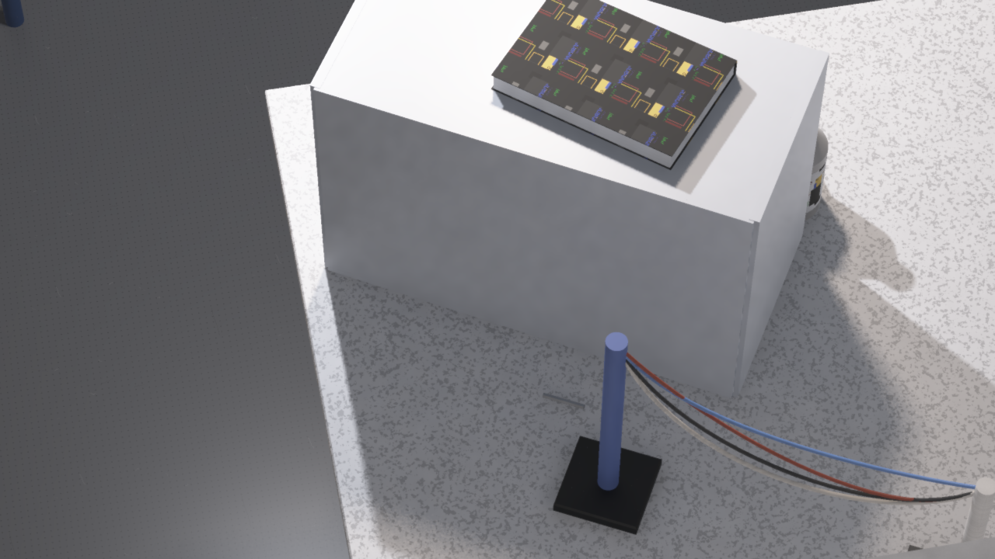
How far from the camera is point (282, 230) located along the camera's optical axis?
4186mm

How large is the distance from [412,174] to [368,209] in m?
0.104

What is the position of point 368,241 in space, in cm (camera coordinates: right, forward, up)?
(-14.2, 325.4, 4.1)

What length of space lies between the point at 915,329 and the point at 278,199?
1220mm

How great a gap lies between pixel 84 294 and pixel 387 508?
1092 mm

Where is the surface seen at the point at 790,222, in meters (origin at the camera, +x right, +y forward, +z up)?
(0.317, 3.210, 0.062)

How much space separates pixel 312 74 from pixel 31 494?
2.603 feet

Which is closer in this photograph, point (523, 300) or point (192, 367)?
point (523, 300)

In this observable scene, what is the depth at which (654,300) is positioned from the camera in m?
3.138

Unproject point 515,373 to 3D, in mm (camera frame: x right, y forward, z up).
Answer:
(20, 3254, -103)

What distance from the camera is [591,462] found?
317.2 cm

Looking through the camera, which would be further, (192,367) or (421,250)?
(192,367)

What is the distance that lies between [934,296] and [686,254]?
39.7cm

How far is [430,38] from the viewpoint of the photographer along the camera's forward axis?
10.177 ft

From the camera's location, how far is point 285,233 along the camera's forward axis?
4183 mm

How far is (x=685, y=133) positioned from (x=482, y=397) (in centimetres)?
41.7

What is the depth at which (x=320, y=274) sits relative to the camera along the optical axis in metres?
3.329

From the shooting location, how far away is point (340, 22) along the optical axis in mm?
4401

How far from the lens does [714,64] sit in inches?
120.16

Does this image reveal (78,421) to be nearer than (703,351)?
No

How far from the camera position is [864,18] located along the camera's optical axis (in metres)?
3.542
